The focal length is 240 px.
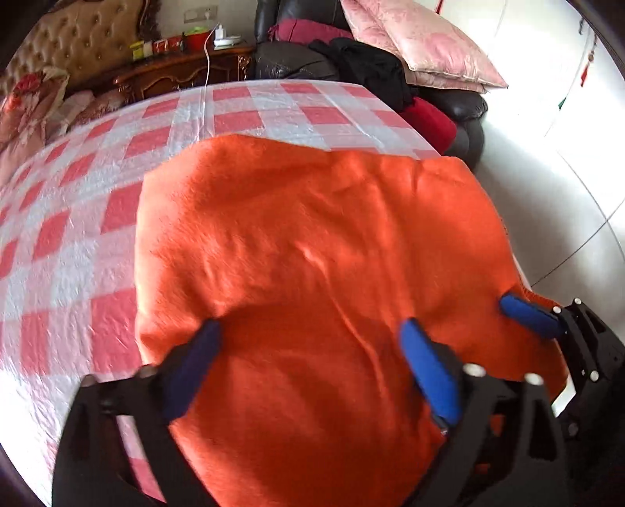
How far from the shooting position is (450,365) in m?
0.074

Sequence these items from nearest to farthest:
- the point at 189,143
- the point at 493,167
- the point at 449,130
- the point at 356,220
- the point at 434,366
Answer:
the point at 434,366, the point at 356,220, the point at 189,143, the point at 449,130, the point at 493,167

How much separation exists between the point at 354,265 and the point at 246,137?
0.093 m

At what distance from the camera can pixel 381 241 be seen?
5.35 inches

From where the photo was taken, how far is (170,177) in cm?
11.0

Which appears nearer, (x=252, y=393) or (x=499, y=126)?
(x=252, y=393)

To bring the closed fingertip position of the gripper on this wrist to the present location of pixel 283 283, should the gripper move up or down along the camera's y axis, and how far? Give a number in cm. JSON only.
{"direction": "up", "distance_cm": 2.2}

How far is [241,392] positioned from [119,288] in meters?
0.112

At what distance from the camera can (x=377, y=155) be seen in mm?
156

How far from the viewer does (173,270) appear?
0.103 meters

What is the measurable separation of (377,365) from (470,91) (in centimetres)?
112.8

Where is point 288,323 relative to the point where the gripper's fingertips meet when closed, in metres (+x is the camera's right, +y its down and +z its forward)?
(-0.011, -0.002, -0.016)

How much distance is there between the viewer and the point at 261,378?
0.100m

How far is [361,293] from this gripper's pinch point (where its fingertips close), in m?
0.032

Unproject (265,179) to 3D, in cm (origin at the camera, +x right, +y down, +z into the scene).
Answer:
(-2.5, -4.1, 12.2)

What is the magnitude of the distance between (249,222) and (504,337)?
18.6cm

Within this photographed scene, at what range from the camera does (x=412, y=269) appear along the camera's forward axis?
13.4 cm

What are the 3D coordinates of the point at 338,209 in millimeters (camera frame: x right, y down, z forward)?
(15, -27, 134)

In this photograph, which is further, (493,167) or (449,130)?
(493,167)

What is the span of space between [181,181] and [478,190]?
0.214 meters

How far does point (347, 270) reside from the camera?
0.126 m

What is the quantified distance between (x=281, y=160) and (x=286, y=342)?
9.6cm

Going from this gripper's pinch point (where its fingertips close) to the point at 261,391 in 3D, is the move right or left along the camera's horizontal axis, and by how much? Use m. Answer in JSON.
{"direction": "left", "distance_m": 0.023}

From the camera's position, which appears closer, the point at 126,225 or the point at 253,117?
the point at 126,225

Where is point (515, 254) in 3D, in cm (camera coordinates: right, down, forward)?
(94.6, -1.3, 81.5)

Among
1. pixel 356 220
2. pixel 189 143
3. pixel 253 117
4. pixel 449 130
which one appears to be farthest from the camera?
pixel 449 130

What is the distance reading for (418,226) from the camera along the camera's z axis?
0.483 feet
